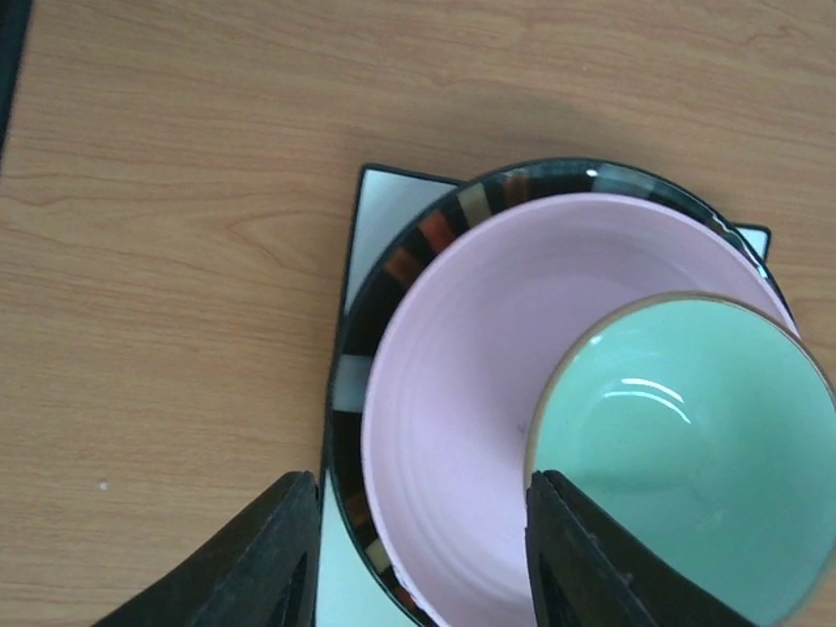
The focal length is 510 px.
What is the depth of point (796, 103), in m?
0.301
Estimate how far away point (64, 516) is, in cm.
23.0
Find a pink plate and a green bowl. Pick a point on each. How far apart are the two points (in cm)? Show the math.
Pink plate: at (480, 332), depth ≈ 22.6 cm
Green bowl: at (686, 412), depth ≈ 20.5 cm
Offset in the image plane ≈ 8.7 cm
Depth offset = 22.6 - 20.5 = 2.1 cm
Distance = √(offset in the image plane² + depth offset²) = √(8.7² + 2.1²) = 8.9 cm
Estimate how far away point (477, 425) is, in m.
0.223
